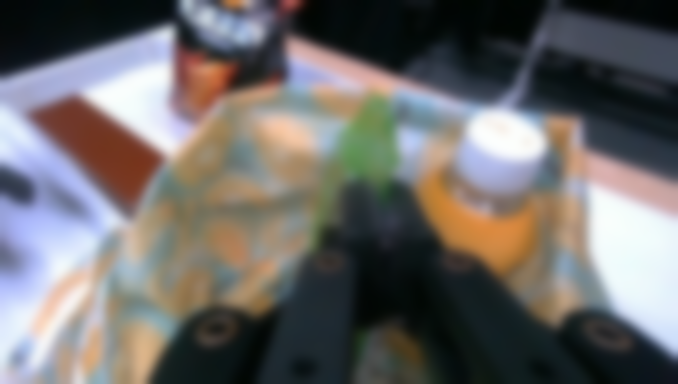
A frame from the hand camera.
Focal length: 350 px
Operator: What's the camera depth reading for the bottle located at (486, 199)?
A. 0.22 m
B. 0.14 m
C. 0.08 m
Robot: B.
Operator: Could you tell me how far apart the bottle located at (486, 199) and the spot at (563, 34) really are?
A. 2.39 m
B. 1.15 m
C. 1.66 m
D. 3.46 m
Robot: C.
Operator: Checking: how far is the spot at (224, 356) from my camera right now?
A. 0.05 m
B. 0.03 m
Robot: A.
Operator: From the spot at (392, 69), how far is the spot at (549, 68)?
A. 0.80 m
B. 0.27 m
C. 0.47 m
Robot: A.
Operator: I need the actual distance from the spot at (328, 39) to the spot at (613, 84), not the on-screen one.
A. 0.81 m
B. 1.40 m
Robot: B.
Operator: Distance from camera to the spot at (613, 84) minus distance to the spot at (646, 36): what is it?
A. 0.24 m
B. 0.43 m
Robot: B.
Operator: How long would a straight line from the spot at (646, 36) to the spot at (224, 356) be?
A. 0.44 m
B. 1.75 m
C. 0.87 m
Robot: B.
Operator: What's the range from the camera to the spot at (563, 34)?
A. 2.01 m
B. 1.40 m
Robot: B.
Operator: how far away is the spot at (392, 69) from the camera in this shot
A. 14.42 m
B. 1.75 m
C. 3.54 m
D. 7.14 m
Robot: B.
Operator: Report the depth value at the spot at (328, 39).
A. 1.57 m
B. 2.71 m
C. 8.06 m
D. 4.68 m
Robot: A.
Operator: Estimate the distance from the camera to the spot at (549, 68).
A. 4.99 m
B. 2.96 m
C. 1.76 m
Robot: C.
